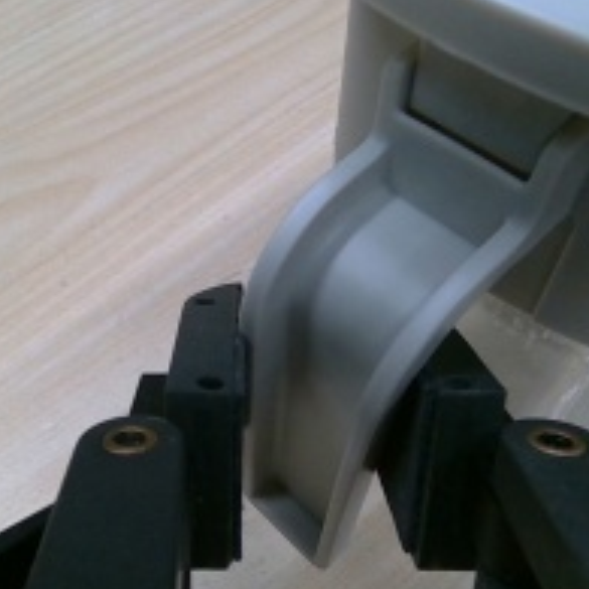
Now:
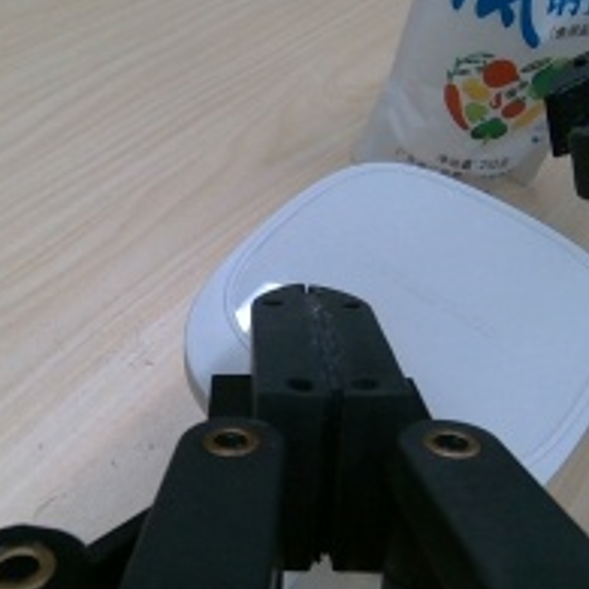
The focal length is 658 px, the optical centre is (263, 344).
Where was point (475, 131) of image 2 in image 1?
out of view
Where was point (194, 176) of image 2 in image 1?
out of view
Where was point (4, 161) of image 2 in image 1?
out of view
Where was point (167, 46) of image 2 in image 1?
out of view
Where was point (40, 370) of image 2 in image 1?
[227, 141]
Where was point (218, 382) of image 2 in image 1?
on the gripper
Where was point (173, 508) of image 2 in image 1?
on the gripper
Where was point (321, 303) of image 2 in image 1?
moved
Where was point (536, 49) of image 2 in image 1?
out of view
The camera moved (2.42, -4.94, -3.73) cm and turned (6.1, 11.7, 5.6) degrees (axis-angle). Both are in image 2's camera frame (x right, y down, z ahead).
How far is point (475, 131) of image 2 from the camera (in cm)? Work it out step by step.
Match in image 1: out of view, so can't triangulate
Depth by eye ≈ 29.2 cm
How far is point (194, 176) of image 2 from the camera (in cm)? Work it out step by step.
Match in image 1: out of view, so can't triangulate
Depth by eye ≈ 32.5 cm
